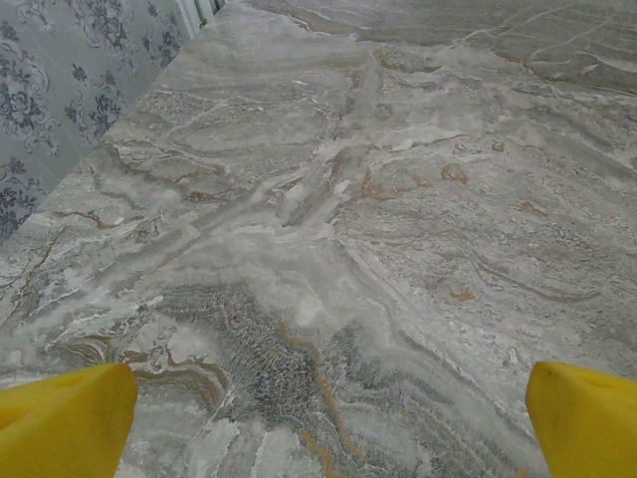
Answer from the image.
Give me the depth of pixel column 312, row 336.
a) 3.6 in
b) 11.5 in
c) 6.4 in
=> c)
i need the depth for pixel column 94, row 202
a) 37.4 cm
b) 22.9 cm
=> b)
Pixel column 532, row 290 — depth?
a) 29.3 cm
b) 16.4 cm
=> b)
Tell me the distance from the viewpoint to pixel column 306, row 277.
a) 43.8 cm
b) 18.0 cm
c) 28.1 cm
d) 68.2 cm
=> b)
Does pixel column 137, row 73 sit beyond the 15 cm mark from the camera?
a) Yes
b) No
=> a)
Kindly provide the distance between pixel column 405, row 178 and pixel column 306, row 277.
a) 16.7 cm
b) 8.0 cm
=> b)
